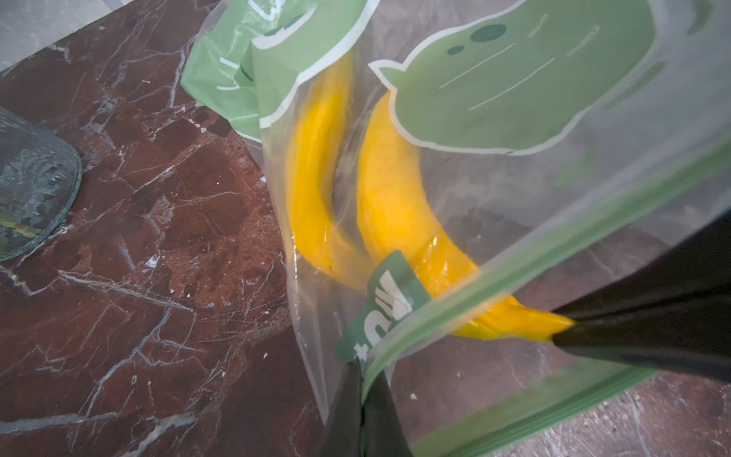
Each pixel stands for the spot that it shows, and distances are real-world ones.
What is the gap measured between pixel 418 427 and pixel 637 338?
11.6 centimetres

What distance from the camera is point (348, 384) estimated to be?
0.263 feet

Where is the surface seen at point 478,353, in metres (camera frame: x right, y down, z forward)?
(0.068, 0.070, 0.152)

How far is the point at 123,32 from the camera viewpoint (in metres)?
0.319

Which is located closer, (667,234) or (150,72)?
(667,234)

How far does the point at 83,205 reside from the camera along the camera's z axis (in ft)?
0.782

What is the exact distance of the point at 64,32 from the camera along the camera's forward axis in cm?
34.2

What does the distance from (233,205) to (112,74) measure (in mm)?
249

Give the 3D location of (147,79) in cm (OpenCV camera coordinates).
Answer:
(-23.9, -15.2, 28.2)

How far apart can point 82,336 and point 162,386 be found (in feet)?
0.277

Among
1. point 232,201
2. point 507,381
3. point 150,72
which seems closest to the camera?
point 507,381

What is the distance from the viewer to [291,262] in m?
0.188

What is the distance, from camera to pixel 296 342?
0.170 m

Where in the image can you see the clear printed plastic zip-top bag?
[495, 189]

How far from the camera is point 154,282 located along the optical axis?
0.661 ft

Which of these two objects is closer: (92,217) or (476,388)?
(476,388)

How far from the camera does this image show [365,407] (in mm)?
73

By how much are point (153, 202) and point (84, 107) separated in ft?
0.565
